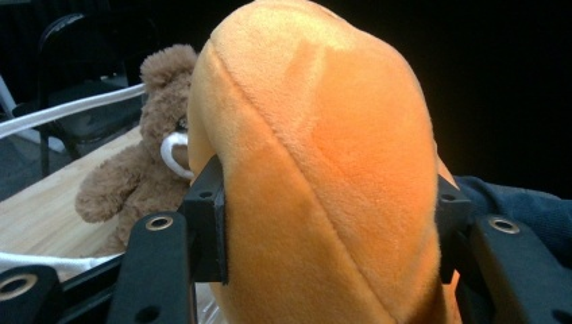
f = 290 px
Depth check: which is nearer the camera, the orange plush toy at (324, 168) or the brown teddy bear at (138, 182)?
The orange plush toy.
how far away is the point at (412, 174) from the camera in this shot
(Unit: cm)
7.0 cm.
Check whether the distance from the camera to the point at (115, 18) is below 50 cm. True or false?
False.
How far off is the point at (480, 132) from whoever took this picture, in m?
1.299 m.
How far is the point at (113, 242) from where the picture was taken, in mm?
323 mm.
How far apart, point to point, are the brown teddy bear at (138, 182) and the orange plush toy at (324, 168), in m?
0.300 m.
